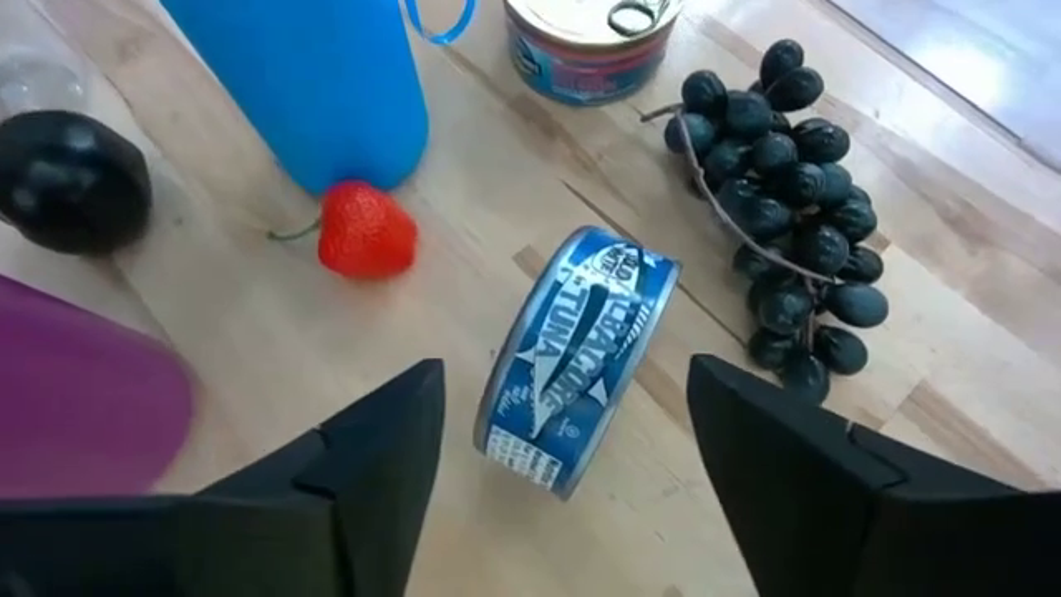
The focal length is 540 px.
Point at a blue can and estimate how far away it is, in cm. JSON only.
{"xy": [577, 360], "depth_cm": 13.9}
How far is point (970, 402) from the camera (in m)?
0.216
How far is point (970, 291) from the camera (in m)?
0.233
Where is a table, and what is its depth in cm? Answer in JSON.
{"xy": [995, 433], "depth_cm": 21.1}
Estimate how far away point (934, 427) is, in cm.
21.2
